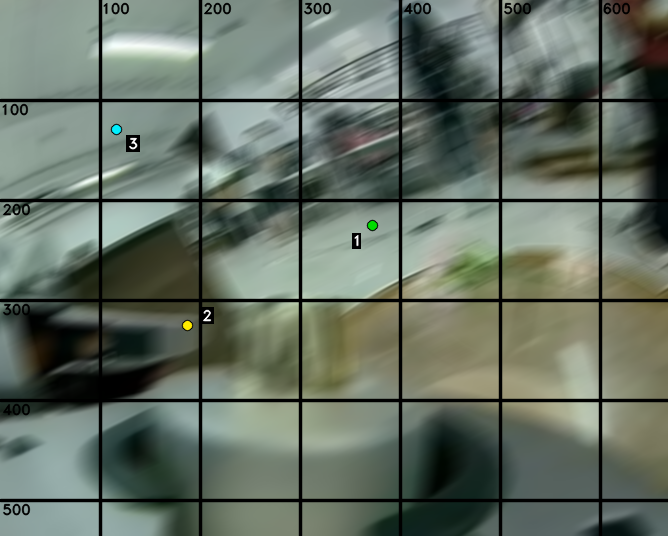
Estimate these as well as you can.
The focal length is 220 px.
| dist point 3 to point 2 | 14.2 ft |
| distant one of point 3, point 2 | point 3 |
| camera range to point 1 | 7.2 ft |
